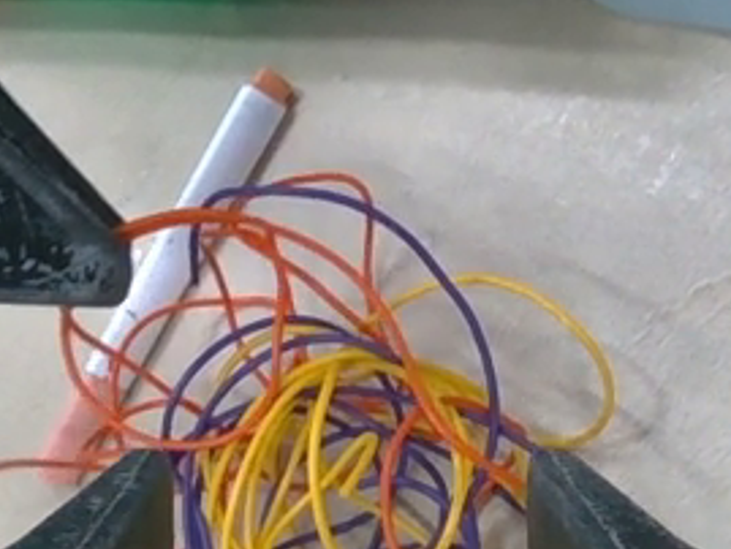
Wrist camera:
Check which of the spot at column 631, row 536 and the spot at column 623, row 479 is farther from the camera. The spot at column 623, row 479.
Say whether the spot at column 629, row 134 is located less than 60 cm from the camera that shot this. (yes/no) Yes.
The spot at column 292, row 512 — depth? About 25.2 cm.
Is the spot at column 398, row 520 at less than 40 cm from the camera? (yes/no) Yes.
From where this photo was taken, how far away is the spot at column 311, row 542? About 26.5 cm.
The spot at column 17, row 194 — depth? About 21.6 cm.
